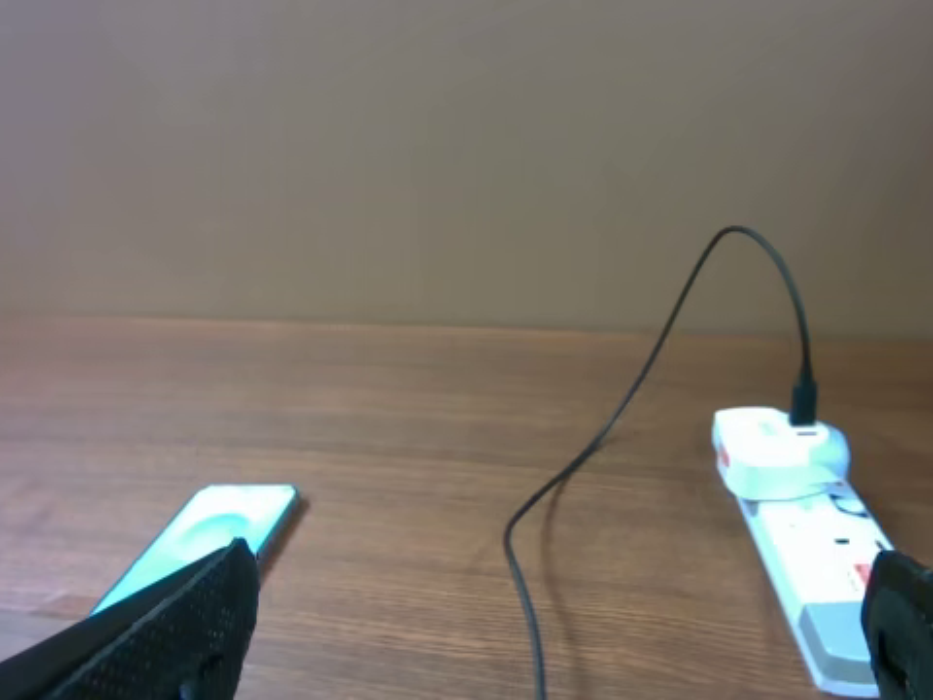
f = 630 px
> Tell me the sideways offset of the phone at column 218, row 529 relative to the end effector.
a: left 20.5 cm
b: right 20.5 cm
a
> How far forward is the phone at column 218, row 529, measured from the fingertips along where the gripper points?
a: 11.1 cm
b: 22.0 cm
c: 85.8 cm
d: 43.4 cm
b
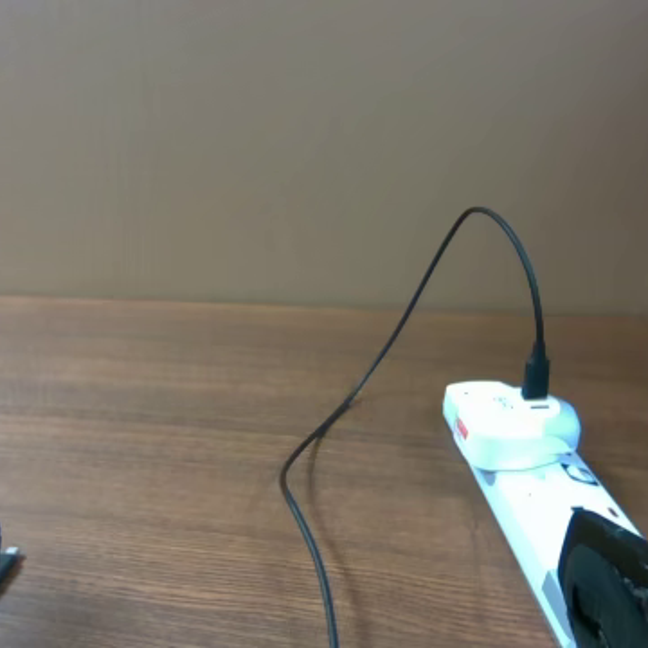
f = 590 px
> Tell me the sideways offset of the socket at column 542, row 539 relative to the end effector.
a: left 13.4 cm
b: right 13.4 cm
b
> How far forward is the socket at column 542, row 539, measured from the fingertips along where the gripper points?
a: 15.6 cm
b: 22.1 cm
a
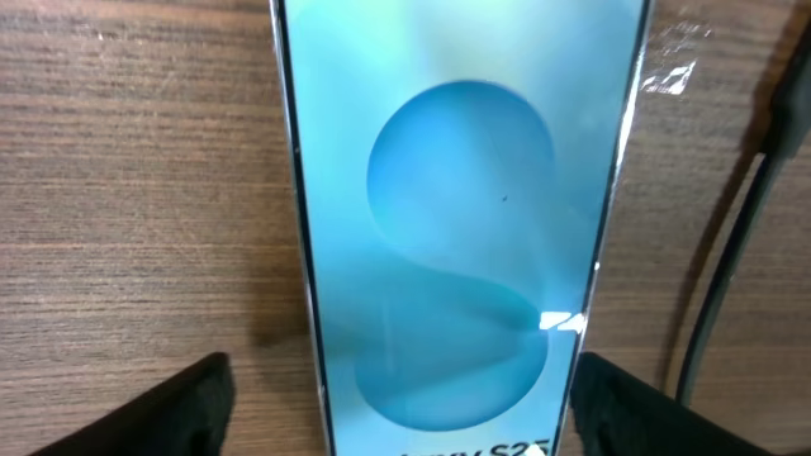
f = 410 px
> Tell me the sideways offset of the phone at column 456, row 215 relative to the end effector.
right 1.1 cm
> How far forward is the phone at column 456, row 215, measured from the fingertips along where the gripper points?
0.6 cm
